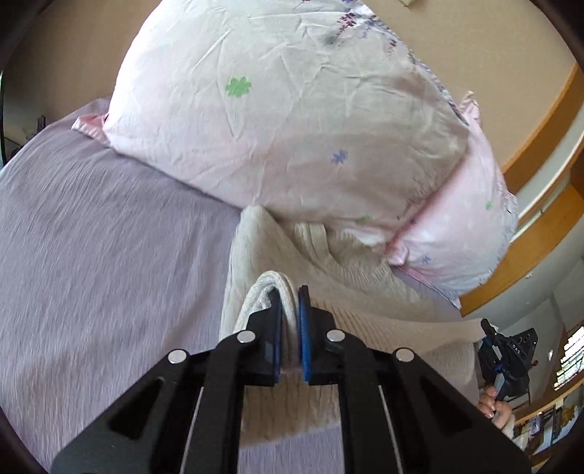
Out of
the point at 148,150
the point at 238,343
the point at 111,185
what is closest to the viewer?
the point at 238,343

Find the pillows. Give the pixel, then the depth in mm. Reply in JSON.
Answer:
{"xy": [292, 120], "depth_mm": 201}

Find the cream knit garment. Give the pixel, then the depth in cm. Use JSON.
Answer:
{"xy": [365, 284], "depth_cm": 34.2}

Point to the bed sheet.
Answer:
[91,237]

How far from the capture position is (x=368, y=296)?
1.085ft

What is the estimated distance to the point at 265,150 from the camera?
0.216m

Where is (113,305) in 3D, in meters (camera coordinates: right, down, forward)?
(-0.146, 0.055, 0.136)

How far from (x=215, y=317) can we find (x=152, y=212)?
0.421 ft

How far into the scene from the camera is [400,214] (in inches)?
13.69

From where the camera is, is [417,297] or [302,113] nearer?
[302,113]

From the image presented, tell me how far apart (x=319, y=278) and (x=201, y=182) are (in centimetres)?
19.0

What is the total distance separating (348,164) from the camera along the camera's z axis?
0.800 feet

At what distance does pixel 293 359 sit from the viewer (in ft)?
0.288

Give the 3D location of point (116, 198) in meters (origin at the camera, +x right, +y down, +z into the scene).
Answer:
(-0.186, -0.043, 0.185)

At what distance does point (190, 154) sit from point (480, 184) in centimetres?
51.1

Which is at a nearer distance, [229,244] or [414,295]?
[229,244]

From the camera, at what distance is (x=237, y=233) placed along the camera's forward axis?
25.2 centimetres

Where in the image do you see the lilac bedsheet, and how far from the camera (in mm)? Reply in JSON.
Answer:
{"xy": [110, 237], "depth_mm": 160}

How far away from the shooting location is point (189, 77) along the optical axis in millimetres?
163

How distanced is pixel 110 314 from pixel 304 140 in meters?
0.243

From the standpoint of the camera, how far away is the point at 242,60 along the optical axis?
16.2cm
